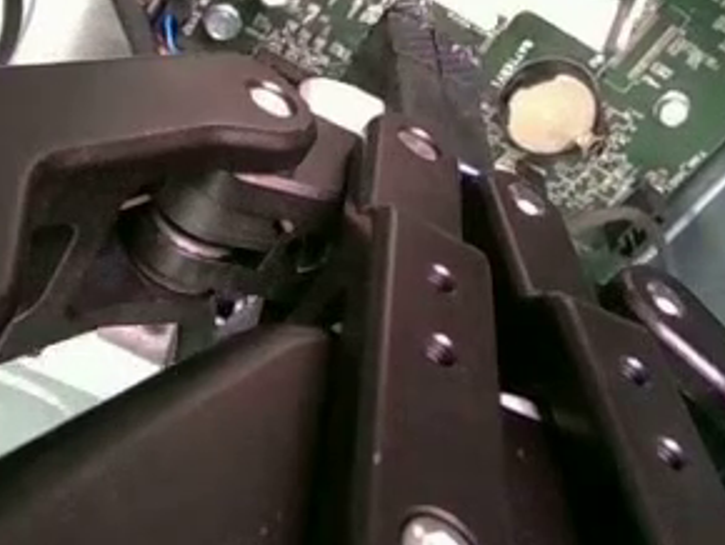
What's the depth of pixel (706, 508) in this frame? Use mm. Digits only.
84
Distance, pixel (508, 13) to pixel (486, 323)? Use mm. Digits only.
129
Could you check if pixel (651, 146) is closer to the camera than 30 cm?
yes
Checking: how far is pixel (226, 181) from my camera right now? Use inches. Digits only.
4.1
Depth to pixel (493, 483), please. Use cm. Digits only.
7.5
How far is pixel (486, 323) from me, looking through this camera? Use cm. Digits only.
9.3
